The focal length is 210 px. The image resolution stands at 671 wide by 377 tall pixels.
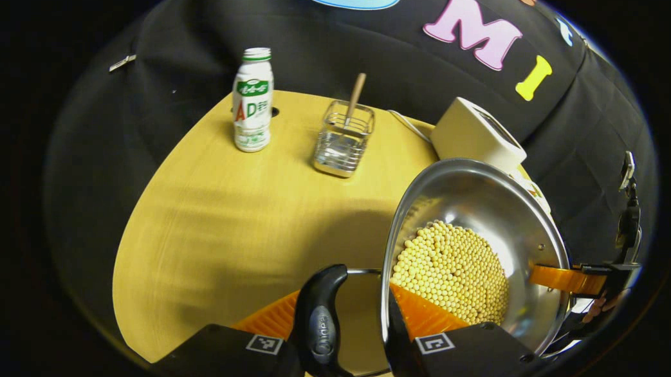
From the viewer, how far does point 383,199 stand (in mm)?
342

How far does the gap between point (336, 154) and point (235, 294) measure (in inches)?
10.32

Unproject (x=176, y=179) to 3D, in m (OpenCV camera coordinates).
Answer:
(-0.259, -0.020, 0.263)

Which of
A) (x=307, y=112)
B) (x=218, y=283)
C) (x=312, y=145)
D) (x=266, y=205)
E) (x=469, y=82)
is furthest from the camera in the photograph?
(x=469, y=82)

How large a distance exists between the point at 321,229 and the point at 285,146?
0.193 metres

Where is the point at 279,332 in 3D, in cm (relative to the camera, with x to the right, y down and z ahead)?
(-2.8, 7.4, 7.1)

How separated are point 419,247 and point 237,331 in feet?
0.596

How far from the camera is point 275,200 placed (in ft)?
0.948

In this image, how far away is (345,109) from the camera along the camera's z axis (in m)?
0.352

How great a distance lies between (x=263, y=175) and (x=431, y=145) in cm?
44.8

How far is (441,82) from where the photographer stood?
1.865 ft

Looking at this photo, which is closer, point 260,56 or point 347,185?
point 260,56

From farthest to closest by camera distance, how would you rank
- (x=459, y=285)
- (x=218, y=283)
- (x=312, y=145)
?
(x=312, y=145)
(x=218, y=283)
(x=459, y=285)

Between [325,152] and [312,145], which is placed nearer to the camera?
[325,152]

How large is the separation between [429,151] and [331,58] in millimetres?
422

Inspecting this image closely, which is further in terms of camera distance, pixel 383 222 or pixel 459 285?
pixel 383 222

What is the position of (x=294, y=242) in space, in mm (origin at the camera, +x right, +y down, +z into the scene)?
(-53, 77, 254)

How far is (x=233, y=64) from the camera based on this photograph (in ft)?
1.470

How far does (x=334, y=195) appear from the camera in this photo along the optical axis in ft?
1.058

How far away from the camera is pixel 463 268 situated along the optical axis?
181 millimetres

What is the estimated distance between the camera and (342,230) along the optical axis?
283mm

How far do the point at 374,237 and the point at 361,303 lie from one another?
0.361 feet

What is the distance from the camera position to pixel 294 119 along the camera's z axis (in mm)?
441
